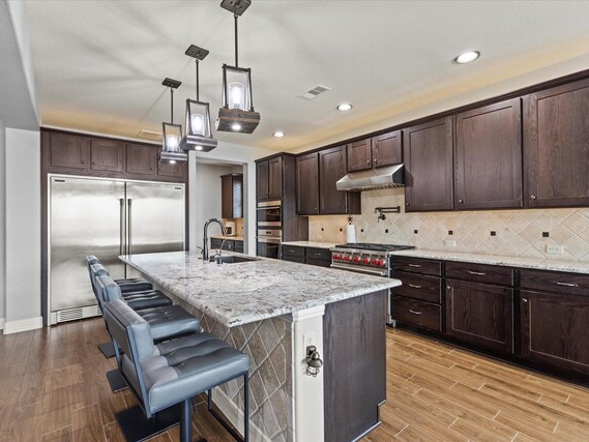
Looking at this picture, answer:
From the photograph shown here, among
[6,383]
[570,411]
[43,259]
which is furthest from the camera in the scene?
[43,259]

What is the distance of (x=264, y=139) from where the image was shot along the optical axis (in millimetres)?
5532

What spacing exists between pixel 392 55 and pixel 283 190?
9.82ft

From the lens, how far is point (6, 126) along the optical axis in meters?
3.70

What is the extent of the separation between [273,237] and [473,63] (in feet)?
12.1

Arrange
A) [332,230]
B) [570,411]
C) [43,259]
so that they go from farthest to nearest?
1. [332,230]
2. [43,259]
3. [570,411]

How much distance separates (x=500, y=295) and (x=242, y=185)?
484 cm

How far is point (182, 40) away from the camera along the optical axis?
2478 mm

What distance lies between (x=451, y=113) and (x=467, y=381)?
258cm

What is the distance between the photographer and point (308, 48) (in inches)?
104

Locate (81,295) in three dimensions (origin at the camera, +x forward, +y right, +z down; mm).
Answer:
(4126, -2742, 959)

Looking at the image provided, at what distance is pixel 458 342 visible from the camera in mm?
3134

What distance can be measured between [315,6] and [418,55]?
113cm

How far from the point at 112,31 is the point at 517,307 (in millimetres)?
3849

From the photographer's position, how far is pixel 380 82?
3325 millimetres

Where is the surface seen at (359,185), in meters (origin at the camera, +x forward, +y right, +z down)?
(4.27, 0.87, -0.47)

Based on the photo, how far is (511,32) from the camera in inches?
95.6

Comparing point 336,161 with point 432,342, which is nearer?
point 432,342

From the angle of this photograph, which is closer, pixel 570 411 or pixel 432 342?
pixel 570 411

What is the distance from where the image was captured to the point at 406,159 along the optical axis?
153 inches

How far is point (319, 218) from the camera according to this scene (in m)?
5.57

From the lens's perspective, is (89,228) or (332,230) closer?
(89,228)

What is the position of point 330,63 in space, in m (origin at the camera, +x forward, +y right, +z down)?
(2.90, 0.33, -1.43)
